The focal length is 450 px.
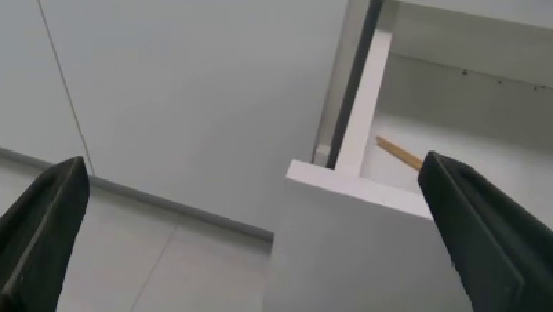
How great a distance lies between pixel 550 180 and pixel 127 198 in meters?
0.69

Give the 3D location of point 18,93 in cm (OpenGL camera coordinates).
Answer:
(-41.3, 10.2, -68.5)

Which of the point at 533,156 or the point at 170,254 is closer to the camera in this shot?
the point at 533,156

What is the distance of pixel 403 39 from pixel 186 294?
0.52 m

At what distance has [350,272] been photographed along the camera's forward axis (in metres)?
0.33

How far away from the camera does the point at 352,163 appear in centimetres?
34.7

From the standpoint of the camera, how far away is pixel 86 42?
579mm

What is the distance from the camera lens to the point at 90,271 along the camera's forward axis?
0.76 m

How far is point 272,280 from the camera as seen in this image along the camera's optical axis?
1.216ft

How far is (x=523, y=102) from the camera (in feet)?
2.08

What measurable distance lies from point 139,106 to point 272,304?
1.196 ft

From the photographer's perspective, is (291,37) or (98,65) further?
(98,65)

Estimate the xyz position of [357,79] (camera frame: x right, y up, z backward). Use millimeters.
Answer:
(83, 80, -499)

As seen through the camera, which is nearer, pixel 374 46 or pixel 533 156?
pixel 374 46

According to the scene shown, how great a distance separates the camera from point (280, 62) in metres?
0.53

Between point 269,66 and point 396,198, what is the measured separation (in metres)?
0.29

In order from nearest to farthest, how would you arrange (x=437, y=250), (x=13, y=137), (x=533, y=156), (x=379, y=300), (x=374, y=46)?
(x=437, y=250), (x=379, y=300), (x=374, y=46), (x=533, y=156), (x=13, y=137)

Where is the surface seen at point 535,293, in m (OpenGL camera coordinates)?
(0.047, -0.025, -0.087)

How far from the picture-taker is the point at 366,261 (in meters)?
0.32

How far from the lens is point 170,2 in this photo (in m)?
0.51

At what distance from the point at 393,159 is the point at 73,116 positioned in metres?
0.48

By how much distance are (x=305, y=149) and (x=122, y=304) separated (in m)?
0.41

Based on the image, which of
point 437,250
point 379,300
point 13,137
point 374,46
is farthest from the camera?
point 13,137
